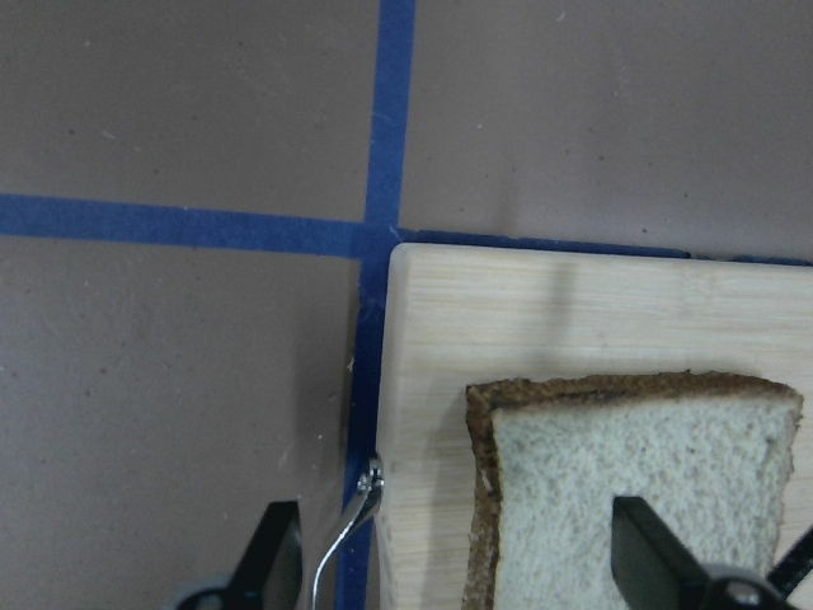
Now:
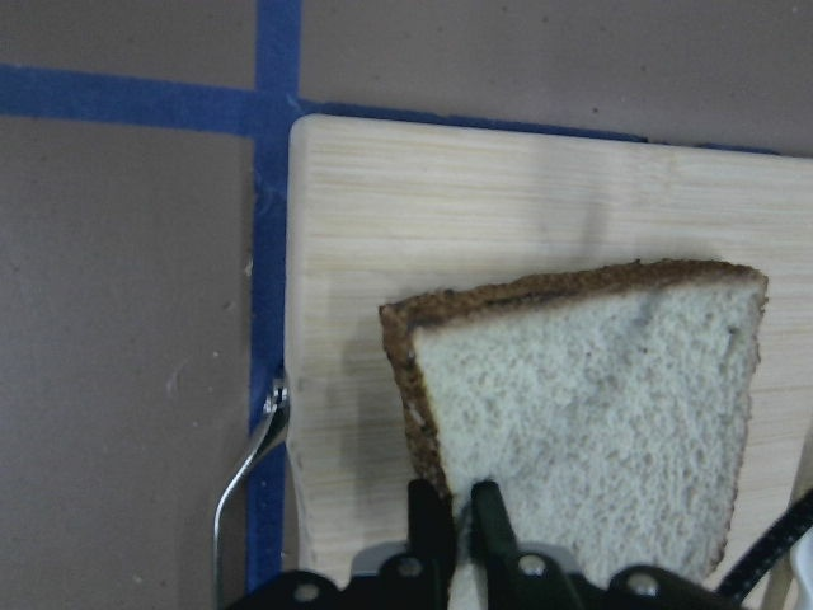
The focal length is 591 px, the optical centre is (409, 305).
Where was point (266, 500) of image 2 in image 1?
[354, 565]
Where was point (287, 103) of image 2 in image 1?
[389, 232]
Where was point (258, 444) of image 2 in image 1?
[354, 518]
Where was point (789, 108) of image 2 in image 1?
out of view
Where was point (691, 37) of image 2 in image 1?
[728, 168]
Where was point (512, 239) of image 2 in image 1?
[574, 344]
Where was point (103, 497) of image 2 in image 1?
[220, 558]
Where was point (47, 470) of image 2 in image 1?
[177, 534]
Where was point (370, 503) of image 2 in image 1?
[447, 573]
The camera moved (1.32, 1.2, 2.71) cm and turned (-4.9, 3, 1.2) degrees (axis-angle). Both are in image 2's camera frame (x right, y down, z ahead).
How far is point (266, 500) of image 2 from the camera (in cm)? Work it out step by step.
In image 1: (354, 565)
Lens distortion: small
Corrected for the turn = (354, 565) rotated by (4.9, -3, -1.2) degrees = (330, 509)
Shift in x = 330 − 266 = 64 px
Pixels from centre = 330 − 409 = -79 px
Depth = (focal length × move right − pixels from centre × move ahead) / shift = (591 × 1.32 − (-79) × 2.71) / 64 = (780.12 − (-214.09)) / 64 = 994.21 / 64 = 15.5 cm
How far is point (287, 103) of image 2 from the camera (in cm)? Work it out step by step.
In image 1: (389, 232)
Lens distortion: small
Corrected for the turn = (389, 232) rotated by (4.9, -3, -1.2) degrees = (355, 180)
Shift in y = 180 − 103 = 77 px
Pixels from centre = 180 − 305 = -125 px
Depth = (focal length × move down − pixels from centre × move ahead) / shift = (591 × 1.2 − (-125) × 2.71) / 77 = (709.2 − (-338.75)) / 77 = 1047.95 / 77 = 13.6 cm
